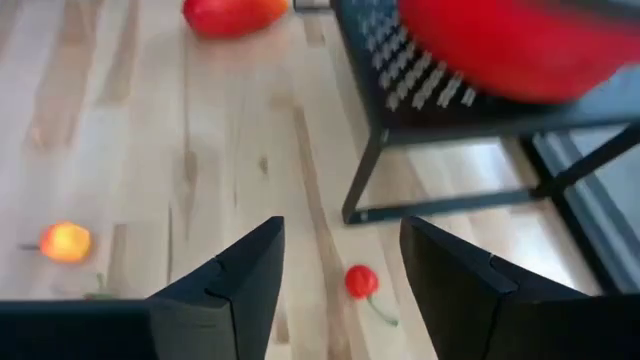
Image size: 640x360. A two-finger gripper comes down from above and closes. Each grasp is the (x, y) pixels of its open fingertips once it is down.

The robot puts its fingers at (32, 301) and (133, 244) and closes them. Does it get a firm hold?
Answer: No

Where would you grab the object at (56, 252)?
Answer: [[48, 275], [96, 219]]

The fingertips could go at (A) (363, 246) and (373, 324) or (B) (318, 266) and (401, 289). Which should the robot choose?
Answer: B

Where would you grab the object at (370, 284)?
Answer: [[320, 270], [398, 295]]

